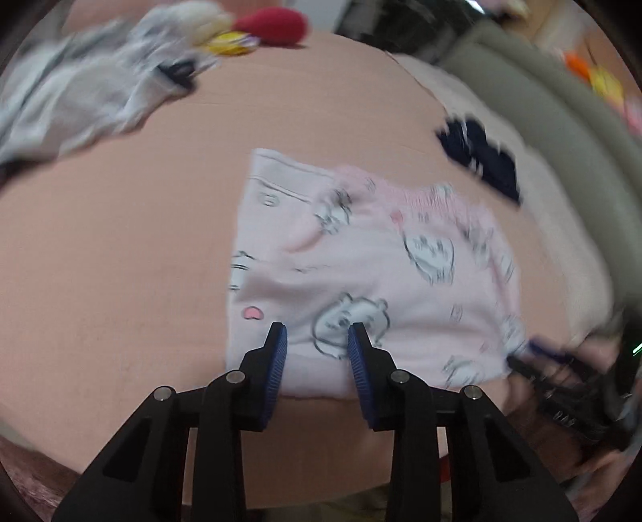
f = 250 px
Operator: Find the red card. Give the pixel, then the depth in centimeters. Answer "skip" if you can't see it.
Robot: skip
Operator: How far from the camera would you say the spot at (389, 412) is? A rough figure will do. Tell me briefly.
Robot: Approximately 6cm.
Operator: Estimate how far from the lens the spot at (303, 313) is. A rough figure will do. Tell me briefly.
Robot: Looks like 13cm.
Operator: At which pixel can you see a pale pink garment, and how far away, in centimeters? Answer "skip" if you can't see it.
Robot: (362, 274), 14cm
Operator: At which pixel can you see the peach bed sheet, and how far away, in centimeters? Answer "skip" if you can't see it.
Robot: (120, 240), 13cm
